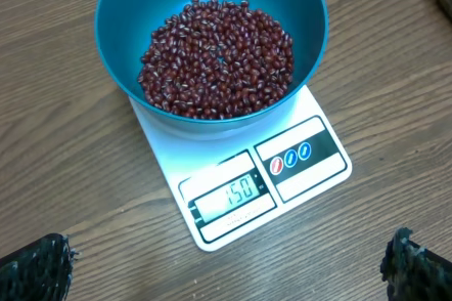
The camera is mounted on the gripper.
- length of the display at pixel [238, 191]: 54 mm.
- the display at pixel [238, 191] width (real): 22 mm.
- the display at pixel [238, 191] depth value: 285 mm.
